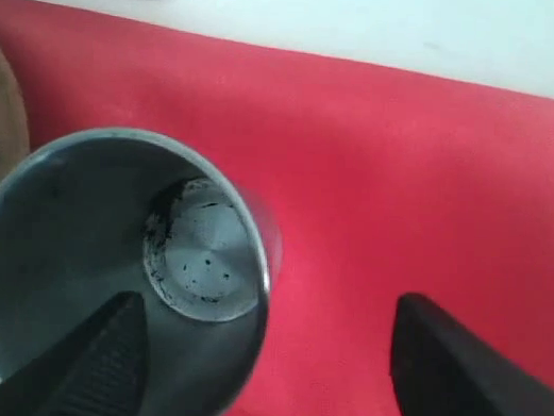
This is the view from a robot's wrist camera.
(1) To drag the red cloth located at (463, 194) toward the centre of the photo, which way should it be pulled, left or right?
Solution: Left
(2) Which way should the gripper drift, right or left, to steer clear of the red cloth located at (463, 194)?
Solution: Left
